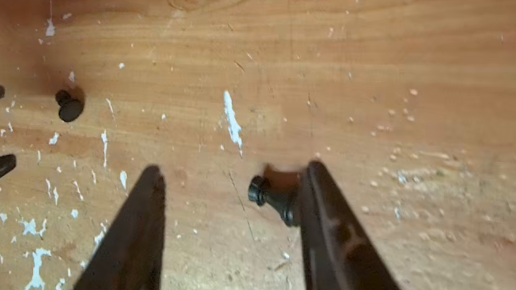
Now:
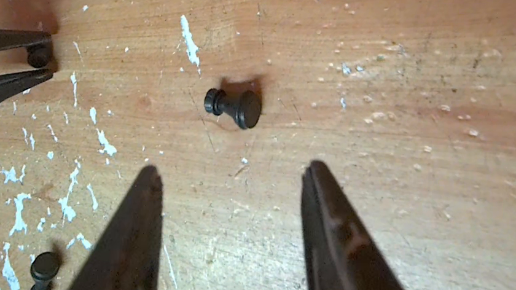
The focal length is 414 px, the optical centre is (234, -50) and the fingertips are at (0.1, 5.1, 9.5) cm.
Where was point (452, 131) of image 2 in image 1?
out of view
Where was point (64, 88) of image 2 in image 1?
[94, 145]
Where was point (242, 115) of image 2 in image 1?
[291, 213]
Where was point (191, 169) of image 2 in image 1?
[228, 255]
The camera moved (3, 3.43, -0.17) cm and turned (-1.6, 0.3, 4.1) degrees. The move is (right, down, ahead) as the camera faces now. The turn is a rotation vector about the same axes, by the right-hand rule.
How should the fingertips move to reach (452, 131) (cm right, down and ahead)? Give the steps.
In image 1: out of view, so can't triangulate
Depth by eye ≈ 17.1 cm
Right of the camera ≈ 9.0 cm
Down from the camera ≈ 7.0 cm
From the fingertips = (right, down, depth) − fingertips = (9.0, 7.0, 17.1) − (0.1, 5.1, 9.5) = (8.9, 1.9, 7.6) cm
Between the fingers? no
